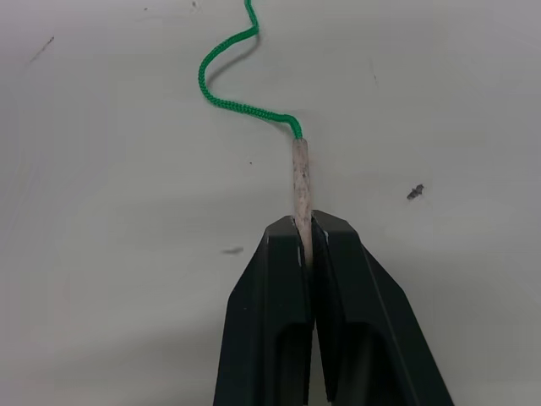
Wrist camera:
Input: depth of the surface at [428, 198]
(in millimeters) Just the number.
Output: 113
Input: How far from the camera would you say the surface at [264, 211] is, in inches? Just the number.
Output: 4.4
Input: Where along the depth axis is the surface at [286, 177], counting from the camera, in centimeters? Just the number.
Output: 11.7
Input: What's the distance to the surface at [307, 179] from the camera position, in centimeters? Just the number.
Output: 9.8
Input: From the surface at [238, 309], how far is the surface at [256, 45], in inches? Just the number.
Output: 4.6
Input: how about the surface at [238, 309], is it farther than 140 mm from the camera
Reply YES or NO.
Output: NO.
